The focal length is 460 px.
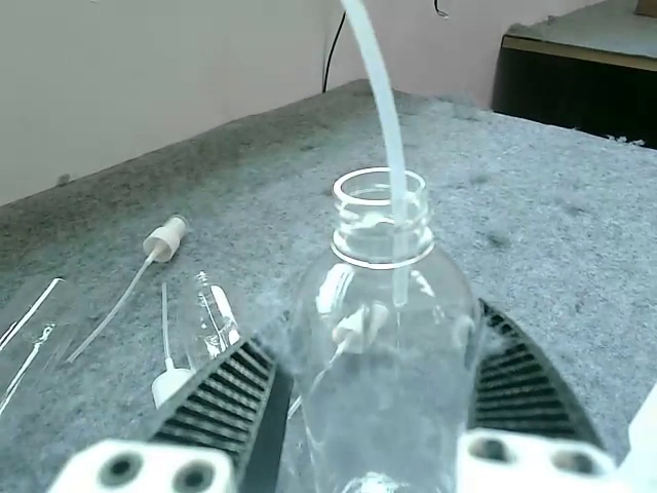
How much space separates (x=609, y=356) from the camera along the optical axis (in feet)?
0.906

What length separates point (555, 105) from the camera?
4.000 feet

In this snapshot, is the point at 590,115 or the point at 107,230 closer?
the point at 107,230

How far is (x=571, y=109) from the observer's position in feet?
3.941

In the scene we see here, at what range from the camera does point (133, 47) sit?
1.533 feet

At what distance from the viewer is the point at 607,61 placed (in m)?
0.987

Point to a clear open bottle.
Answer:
[380,340]

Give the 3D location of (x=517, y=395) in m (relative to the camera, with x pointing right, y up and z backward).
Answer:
(0.038, -0.030, -0.094)

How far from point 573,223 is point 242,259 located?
0.282 metres

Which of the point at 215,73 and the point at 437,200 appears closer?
the point at 437,200

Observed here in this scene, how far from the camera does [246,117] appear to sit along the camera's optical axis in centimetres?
60.5

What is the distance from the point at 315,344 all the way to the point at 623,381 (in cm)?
22.9

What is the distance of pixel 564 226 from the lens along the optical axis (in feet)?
1.302

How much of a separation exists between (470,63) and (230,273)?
2.915ft

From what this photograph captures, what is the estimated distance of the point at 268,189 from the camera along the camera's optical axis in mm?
450

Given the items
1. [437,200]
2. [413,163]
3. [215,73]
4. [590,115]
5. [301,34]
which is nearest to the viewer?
[437,200]

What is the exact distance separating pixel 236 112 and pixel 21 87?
243 mm

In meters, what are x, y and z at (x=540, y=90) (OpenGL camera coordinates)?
(0.562, 0.408, -1.230)
